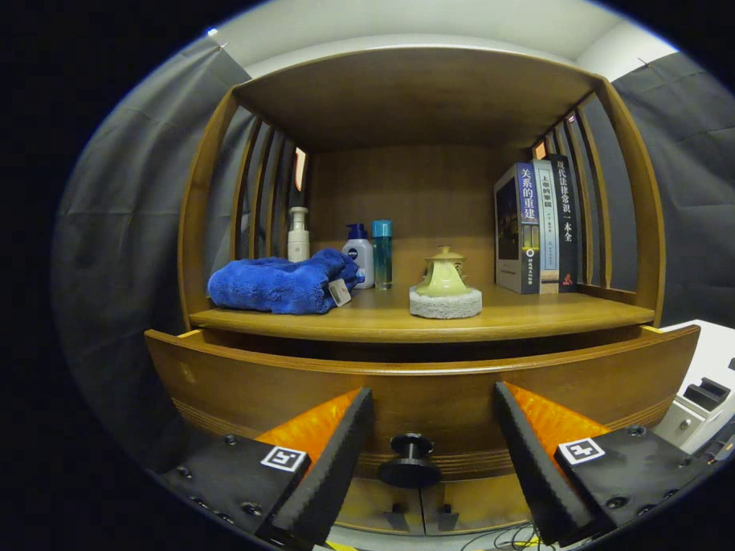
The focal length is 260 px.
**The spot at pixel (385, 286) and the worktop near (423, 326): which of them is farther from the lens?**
the spot at pixel (385, 286)

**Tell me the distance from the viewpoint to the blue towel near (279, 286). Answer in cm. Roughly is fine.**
approximately 28 cm

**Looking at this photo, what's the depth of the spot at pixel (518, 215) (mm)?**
approximately 358 mm

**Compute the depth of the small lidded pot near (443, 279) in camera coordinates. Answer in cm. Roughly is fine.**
approximately 25 cm

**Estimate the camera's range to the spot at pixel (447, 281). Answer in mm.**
approximately 252 mm

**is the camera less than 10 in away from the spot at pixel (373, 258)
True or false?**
false

